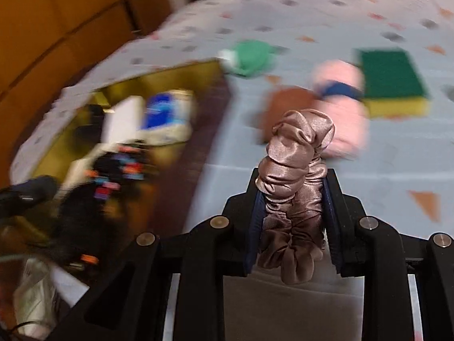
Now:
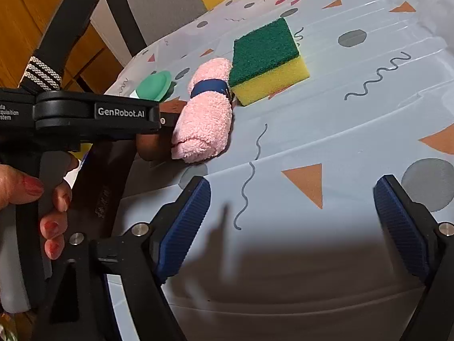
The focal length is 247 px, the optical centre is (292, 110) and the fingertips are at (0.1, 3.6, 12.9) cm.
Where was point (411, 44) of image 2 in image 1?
out of view
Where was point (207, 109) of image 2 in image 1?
[355, 117]
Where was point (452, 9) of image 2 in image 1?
out of view
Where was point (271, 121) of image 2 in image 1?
[396, 144]
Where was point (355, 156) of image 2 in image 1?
out of view
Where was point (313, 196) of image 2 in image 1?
[433, 217]
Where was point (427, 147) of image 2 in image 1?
out of view
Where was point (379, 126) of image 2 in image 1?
out of view
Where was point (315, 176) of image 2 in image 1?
[433, 202]
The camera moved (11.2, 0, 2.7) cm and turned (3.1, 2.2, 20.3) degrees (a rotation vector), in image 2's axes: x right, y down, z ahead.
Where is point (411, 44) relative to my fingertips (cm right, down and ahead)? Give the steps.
Match in image 1: out of view, so can't triangulate
Depth by eye ≈ 19.1 cm
Right of the camera ≈ 10.3 cm
Down from the camera ≈ -5.7 cm
From the fingertips = (right, down, depth) - fingertips = (10.3, -5.7, 19.1) - (0.1, 3.6, 12.9) = (10.2, -9.3, 6.2) cm
If I closed now, would that point be between the fingertips? no
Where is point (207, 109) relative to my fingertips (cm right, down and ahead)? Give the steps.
Match in image 1: (355, 117)
Lens distortion: small
With the camera's turn undone = (355, 117) rotated by (-3.1, -2.2, -20.3) degrees = (346, 110)
Shift in x = 346 - 207 = 139 px
Pixels from centre = 346 - 292 = 54 px
Depth = (focal length · move right - pixels from centre · move ahead) / shift = (247 · 11.2 - 54 · 2.7) / 139 = (2766.4 - 145.8) / 139 = 2620.6 / 139 = 18.9 cm
Right of the camera ≈ -6.7 cm
Down from the camera ≈ -0.1 cm
From the fingertips = (right, down, depth) - fingertips = (-6.7, -0.1, 18.9) - (0.1, 3.6, 12.9) = (-6.8, -3.7, 6.0) cm
If I closed now, would that point be between the fingertips? no
